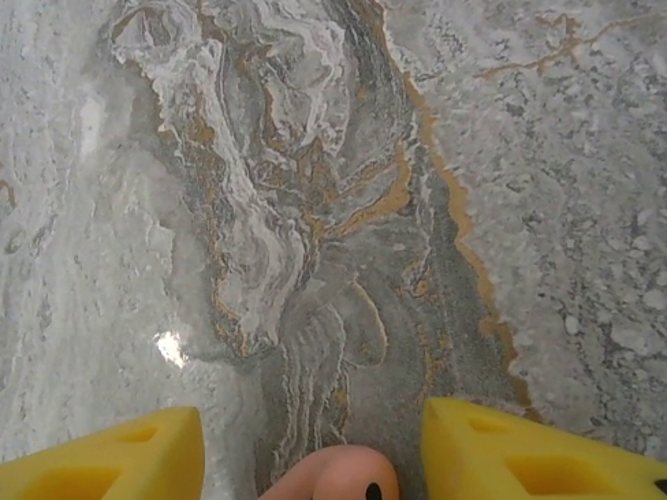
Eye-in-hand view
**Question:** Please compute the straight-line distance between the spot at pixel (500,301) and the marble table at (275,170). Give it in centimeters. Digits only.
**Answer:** 5.4

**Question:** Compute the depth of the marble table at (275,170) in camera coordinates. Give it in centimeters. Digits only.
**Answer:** 11.8

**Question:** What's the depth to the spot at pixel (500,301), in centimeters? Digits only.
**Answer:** 9.8

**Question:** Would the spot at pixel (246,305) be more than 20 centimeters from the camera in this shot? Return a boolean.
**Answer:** False

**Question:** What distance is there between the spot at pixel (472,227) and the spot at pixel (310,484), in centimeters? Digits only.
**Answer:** 5.5

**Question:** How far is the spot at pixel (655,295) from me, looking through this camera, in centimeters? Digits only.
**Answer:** 9.1

